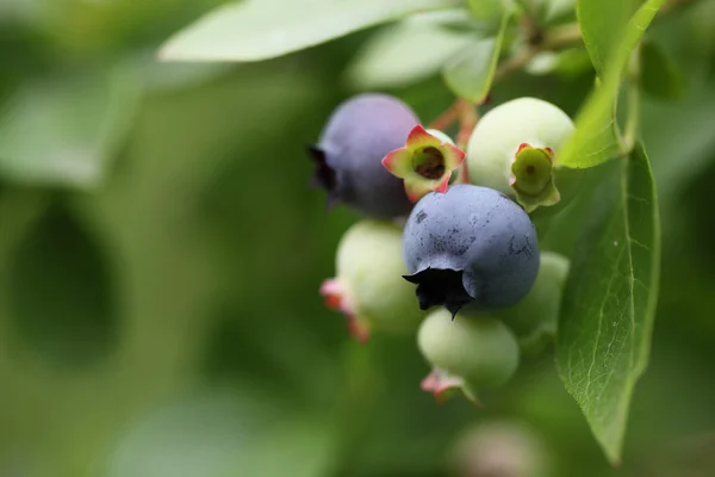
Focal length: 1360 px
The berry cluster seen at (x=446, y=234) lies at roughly 0.132 m from the camera.
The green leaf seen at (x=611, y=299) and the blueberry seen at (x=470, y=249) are 0.018 m apart.
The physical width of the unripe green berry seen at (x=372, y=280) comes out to 0.012 m.
